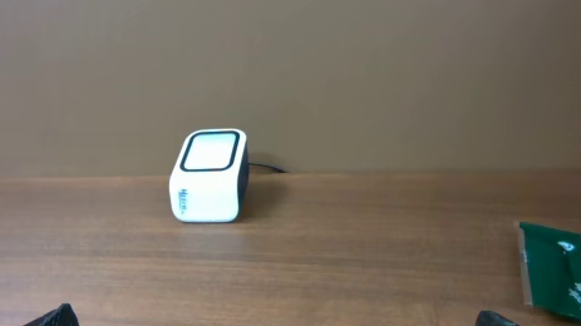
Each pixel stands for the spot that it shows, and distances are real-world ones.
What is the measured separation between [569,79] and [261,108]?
407 mm

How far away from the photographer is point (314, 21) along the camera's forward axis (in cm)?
54.8

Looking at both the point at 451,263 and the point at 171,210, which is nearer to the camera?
the point at 451,263

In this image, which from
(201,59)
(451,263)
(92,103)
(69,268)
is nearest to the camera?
(451,263)

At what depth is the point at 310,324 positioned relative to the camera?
34.4cm

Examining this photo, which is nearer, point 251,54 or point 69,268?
point 69,268

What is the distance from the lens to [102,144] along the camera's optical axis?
663 millimetres

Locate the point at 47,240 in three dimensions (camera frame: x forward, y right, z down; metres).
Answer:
(0.500, -0.310, 0.098)

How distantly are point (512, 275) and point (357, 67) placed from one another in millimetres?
320

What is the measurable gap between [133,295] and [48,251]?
0.543ft

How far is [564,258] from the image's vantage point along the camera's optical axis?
390mm

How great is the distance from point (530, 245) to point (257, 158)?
0.380 metres

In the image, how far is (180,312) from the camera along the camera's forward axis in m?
0.365

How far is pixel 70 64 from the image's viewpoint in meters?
0.613

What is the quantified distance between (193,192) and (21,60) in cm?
37.7

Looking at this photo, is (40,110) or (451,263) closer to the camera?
(451,263)

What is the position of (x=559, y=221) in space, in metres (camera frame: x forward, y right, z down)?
(0.462, 0.301, 0.066)

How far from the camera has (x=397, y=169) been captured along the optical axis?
2.021ft

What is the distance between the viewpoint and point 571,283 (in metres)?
0.357

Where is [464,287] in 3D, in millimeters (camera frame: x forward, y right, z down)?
(373, 159, 114)

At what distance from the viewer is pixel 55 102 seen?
0.642m

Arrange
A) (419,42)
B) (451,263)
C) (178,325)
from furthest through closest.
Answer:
(419,42) > (451,263) > (178,325)

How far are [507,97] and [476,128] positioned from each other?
2.17 inches
